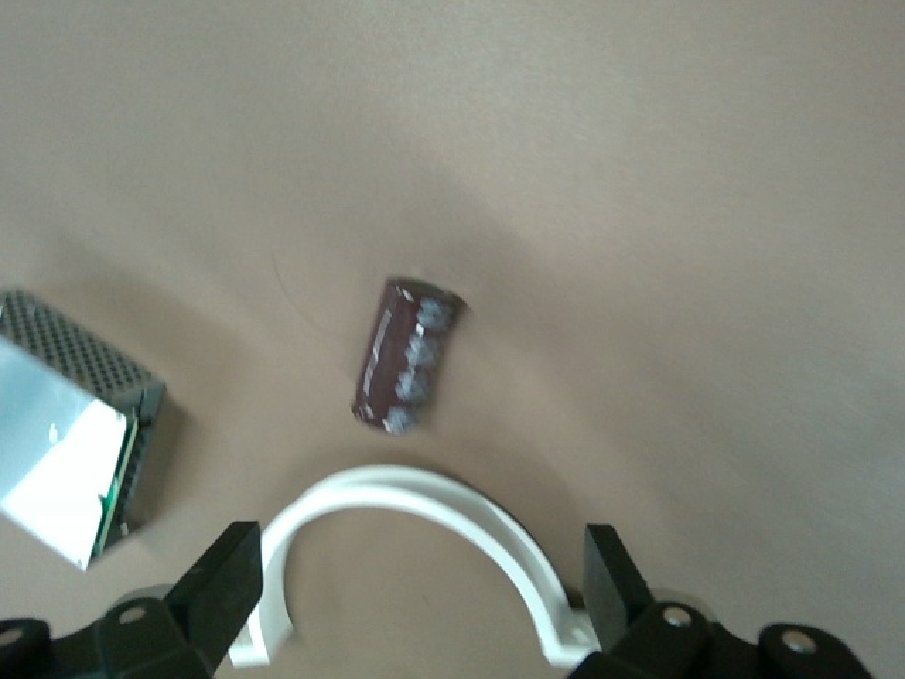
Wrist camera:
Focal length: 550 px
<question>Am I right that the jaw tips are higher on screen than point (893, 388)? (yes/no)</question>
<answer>No.</answer>
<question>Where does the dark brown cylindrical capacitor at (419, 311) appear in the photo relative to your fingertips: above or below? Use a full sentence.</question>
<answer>In the photo, the dark brown cylindrical capacitor at (419, 311) is above the fingertips.</answer>
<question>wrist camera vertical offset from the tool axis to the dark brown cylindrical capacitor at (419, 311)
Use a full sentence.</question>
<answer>Relative to where the jaws point in the wrist view, the dark brown cylindrical capacitor at (419, 311) is 7.1 centimeters up.</answer>
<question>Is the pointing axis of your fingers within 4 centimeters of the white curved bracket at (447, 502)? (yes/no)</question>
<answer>Yes</answer>
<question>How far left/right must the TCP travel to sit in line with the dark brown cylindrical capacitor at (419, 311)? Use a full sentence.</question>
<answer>The lateral offset of the dark brown cylindrical capacitor at (419, 311) from the gripper fingertips is 0.4 centimeters to the left.</answer>
